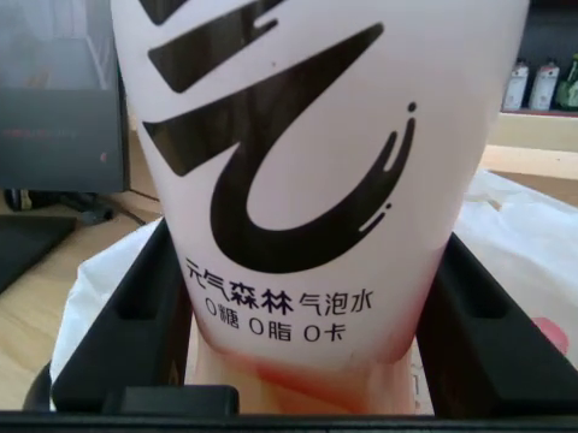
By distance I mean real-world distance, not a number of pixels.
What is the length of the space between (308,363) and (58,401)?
46 mm

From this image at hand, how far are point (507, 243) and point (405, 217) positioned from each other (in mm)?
160

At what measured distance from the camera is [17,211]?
0.56 meters

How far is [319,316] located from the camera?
75 mm

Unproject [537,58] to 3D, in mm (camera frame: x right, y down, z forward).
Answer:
(945, -604, 1533)

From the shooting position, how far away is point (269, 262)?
0.07 m

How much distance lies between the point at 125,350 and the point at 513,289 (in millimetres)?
211

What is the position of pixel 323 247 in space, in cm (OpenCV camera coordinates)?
(0.6, 0.5, 6.6)

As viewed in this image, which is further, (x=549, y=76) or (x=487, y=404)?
(x=549, y=76)

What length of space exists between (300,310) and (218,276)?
17mm

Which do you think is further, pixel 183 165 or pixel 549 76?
pixel 549 76

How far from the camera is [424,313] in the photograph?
97 mm

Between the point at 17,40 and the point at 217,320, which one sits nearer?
the point at 217,320

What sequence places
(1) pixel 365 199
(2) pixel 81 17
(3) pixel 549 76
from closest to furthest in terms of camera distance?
1. (1) pixel 365 199
2. (2) pixel 81 17
3. (3) pixel 549 76

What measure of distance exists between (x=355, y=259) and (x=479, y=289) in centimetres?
3.7

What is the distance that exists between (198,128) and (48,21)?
0.41 metres

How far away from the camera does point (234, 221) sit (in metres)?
0.07

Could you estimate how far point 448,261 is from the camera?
3.80 inches

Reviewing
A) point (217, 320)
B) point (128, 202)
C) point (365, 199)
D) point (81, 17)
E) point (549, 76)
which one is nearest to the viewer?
point (365, 199)

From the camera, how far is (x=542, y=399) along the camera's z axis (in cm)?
6.4

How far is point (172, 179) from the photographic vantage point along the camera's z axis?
0.07m

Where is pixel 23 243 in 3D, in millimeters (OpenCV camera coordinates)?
(-329, 34, 467)

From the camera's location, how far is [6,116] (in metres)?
0.38
